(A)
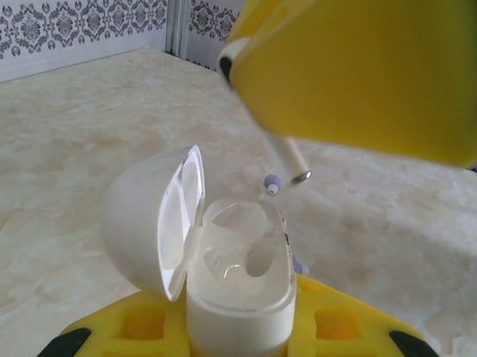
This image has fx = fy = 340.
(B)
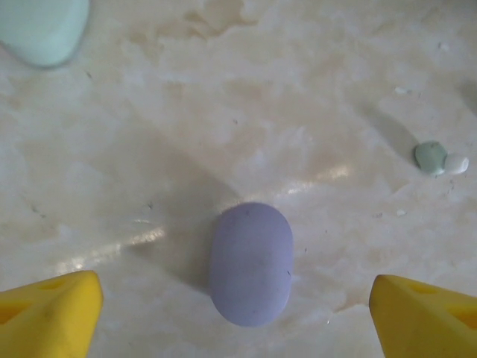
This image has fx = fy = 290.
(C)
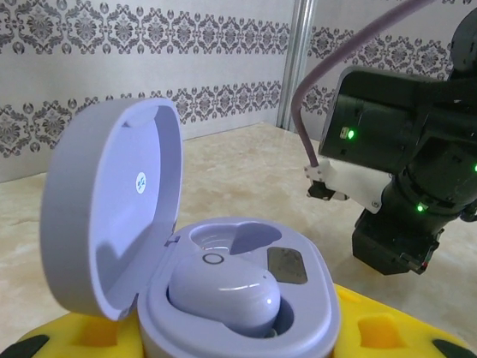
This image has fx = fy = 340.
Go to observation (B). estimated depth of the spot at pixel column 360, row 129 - 0.185m
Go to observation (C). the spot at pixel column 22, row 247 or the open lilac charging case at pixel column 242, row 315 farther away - the spot at pixel column 22, row 247
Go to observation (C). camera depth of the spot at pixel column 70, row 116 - 0.498m
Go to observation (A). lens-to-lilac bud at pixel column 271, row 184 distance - 0.403m
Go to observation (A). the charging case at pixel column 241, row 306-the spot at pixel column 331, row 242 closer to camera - the charging case at pixel column 241, row 306
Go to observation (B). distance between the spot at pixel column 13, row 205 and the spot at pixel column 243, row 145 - 0.128m
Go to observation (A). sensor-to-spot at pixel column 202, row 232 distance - 0.076m
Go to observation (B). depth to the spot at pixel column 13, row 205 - 0.153m
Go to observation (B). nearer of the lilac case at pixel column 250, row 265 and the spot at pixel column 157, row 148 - the lilac case at pixel column 250, row 265
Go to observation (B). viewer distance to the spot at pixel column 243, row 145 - 0.174m
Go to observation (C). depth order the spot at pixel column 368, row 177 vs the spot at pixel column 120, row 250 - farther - the spot at pixel column 368, row 177
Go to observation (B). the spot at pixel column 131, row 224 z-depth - 0.159m
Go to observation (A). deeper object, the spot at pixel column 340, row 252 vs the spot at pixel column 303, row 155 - the spot at pixel column 303, row 155
